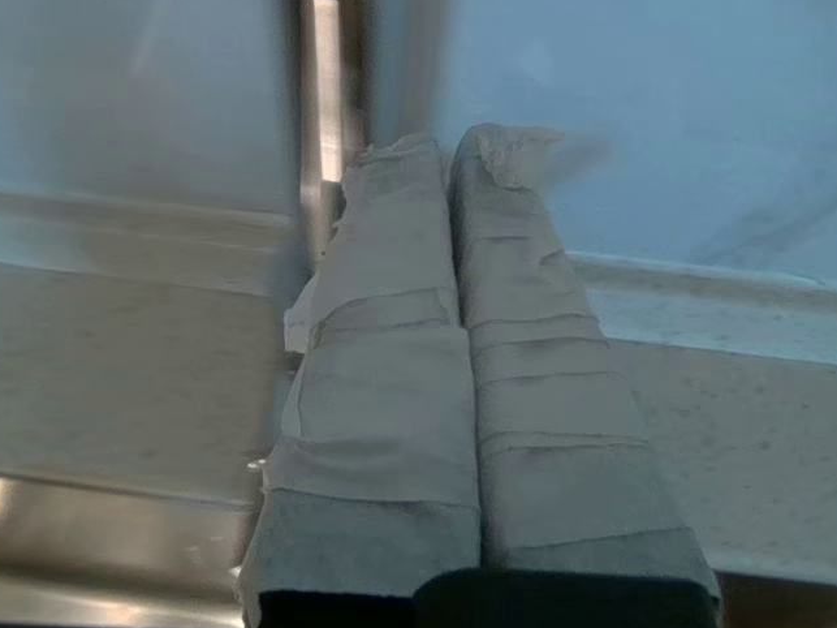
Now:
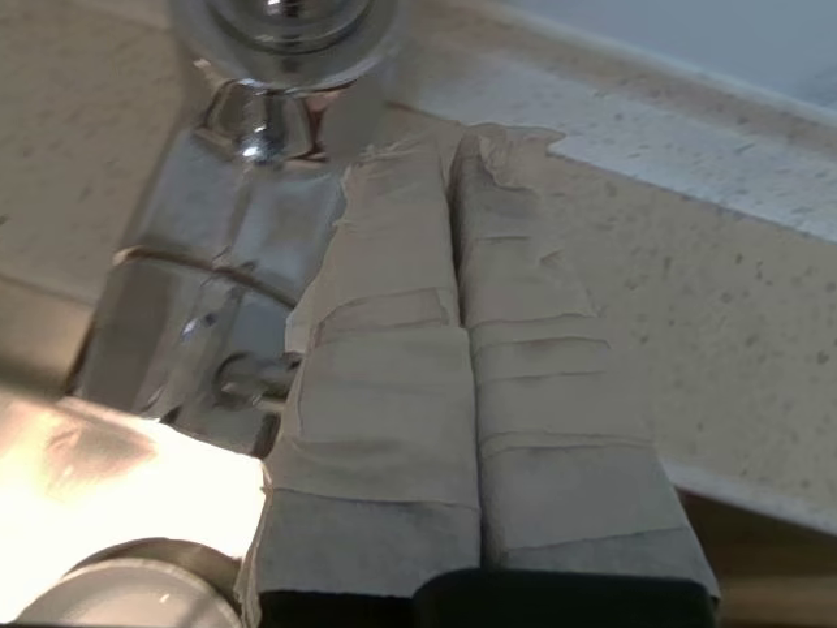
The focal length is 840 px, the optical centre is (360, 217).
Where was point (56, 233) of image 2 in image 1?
[189, 456]
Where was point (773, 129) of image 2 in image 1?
[680, 288]
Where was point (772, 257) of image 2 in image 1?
[711, 375]
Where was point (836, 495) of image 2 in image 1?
[798, 549]
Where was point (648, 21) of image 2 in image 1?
[573, 234]
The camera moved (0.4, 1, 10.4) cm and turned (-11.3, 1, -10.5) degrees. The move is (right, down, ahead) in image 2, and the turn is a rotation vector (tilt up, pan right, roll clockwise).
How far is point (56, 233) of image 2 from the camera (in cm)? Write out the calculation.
In image 1: (189, 456)
Lens distortion: small
Corrected for the turn = (189, 456) rotated by (11.3, -1, 10.5) degrees = (155, 251)
Shift in x = 155 − 56 = 99 px
Pixels from centre = 155 − 360 = -205 px
Depth = (focal length × move right − pixels from centre × move ahead) / shift = (840 × 0.4 − (-205) × 10.4) / 99 = (336 − (-2132)) / 99 = 2468 / 99 = 24.9 cm
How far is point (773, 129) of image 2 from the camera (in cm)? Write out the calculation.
In image 1: (680, 288)
Lens distortion: small
Corrected for the turn = (680, 288) rotated by (11.3, -1, 10.5) degrees = (659, 178)
Shift in x = 659 − 773 = -114 px
Pixels from centre = 659 − 360 = 299 px
Depth = (focal length × move right − pixels from centre × move ahead) / shift = (840 × 0.4 − 299 × 10.4) / (-114) = (336 − 3109.6) / (-114) = -2773.6 / (-114) = 24.3 cm
